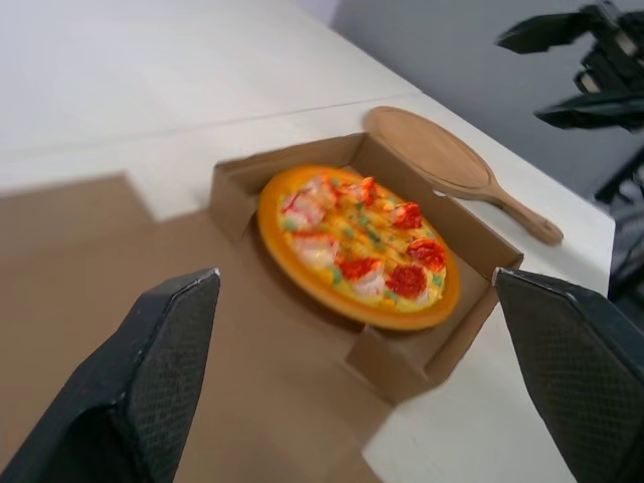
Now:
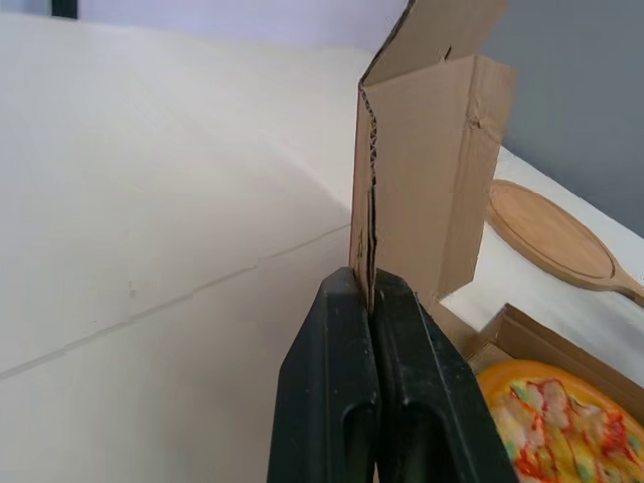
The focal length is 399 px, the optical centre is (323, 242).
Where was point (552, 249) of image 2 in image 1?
[428, 163]
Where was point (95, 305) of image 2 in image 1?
out of view
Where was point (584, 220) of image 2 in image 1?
[475, 146]
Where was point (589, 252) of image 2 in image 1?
[467, 168]
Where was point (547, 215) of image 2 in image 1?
[432, 137]
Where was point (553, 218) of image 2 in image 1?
[439, 140]
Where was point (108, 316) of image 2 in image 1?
out of view
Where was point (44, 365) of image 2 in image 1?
out of view
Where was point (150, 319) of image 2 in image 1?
out of view
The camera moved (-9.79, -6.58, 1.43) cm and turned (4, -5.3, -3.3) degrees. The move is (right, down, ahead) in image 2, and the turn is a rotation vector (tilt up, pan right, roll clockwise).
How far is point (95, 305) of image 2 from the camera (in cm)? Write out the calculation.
Match in image 1: out of view, so can't triangulate
Depth ≈ 22.2 cm
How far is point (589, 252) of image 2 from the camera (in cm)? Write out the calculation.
Match in image 1: (467, 168)
Lens distortion: small
Without the rotation = (467, 168) rotated by (-4, 5.3, 3.3) degrees = (512, 204)
Disparity in x = 512 - 589 = -77 px
Pixels from centre = 512 - 323 = 189 px
Depth = (focal length · move right - pixels from centre · move ahead) / disparity = (399 · (-9.79) - 189 · 1.43) / (-77) = (-3906.21 - 270.27) / (-77) = -4176.48 / (-77) = 54.2 cm
